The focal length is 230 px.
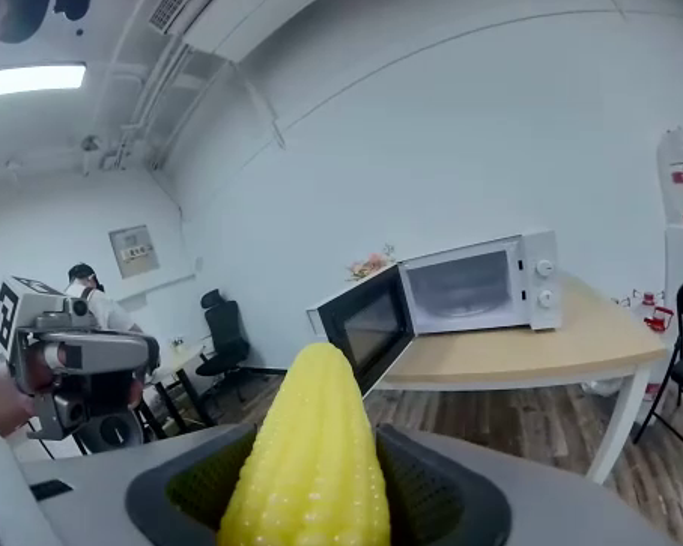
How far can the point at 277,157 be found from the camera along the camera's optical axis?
173.5 centimetres

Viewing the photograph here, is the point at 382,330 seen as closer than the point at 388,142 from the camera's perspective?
Yes

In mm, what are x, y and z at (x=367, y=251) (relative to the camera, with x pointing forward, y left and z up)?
(1589, -182, 147)

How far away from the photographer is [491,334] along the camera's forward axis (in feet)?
1.879

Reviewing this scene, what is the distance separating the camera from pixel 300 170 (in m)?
1.679

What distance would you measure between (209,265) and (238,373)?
1425mm

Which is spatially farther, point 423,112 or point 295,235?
point 295,235

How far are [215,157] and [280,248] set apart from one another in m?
1.234

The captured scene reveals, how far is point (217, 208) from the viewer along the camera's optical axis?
2.169 m

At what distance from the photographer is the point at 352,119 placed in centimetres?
142.5

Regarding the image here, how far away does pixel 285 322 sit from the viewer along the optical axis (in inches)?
82.38

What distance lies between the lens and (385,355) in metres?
0.553

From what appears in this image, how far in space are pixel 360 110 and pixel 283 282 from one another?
1445mm

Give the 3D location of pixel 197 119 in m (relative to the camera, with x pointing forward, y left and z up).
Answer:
(1.942, 1.428, 1.672)

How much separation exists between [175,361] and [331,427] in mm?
1960

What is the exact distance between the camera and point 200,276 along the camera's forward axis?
2535 millimetres

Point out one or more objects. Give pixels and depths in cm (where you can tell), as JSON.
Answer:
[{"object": "white microwave", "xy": [473, 285], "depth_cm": 81.5}, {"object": "yellow corn cob", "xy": [303, 488]}]

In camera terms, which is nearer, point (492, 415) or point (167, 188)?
point (492, 415)
